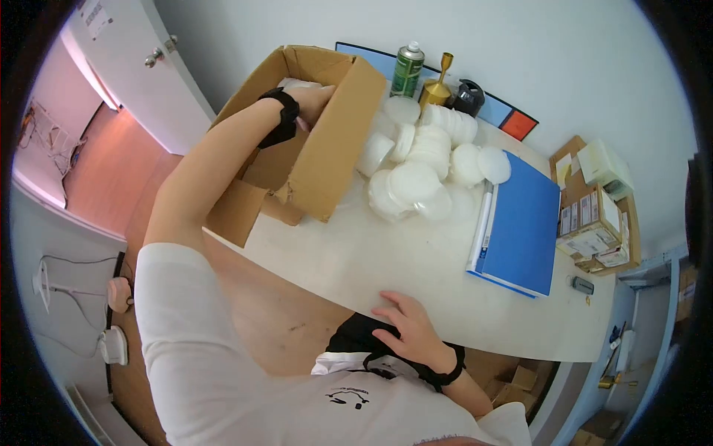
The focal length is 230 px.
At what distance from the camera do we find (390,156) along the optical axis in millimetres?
453

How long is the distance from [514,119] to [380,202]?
545mm

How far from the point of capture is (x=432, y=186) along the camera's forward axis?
412 mm

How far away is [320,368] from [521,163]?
74.4 cm

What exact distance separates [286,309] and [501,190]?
1091 millimetres

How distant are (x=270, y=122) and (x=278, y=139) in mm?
80

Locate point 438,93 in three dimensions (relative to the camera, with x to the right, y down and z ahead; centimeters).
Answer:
(19.1, -28.1, 45.7)

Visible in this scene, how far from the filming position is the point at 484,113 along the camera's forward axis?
1.800ft

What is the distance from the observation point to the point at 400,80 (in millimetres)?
486

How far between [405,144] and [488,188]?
23.8 cm

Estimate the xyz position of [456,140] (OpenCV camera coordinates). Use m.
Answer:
(0.221, -0.161, 0.452)

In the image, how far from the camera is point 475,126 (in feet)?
1.476

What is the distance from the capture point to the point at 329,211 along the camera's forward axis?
338 mm

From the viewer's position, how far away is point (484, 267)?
396 mm

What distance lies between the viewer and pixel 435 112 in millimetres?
439

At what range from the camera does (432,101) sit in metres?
0.475

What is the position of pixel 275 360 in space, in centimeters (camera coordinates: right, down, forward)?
(-45.1, 81.4, 100.5)

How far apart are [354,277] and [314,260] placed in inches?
3.40
